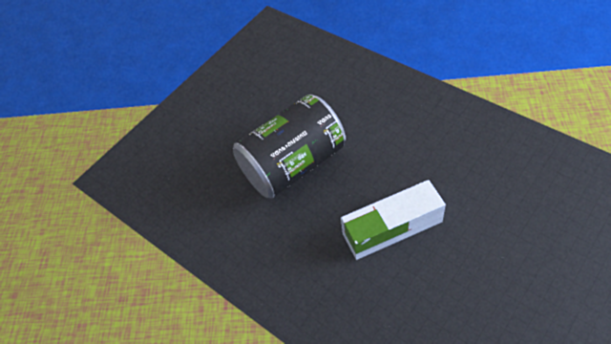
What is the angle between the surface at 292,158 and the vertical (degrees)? 35
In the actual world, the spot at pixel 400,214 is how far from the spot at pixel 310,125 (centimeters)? 13.6
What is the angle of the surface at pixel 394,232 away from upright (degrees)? 1
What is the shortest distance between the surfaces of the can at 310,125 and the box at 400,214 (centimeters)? 7.3
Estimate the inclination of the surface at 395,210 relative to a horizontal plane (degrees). 0
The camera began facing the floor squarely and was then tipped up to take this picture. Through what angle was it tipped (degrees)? 35
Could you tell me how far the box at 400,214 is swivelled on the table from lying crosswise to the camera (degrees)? 23
